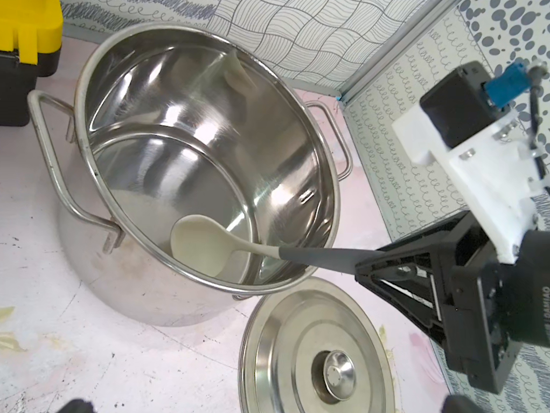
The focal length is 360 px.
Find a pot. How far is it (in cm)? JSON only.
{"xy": [194, 134], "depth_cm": 50.5}
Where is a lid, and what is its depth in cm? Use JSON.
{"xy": [315, 384], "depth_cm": 46.6}
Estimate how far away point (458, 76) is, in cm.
17.5
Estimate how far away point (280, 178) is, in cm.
48.1
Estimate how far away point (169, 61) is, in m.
0.389
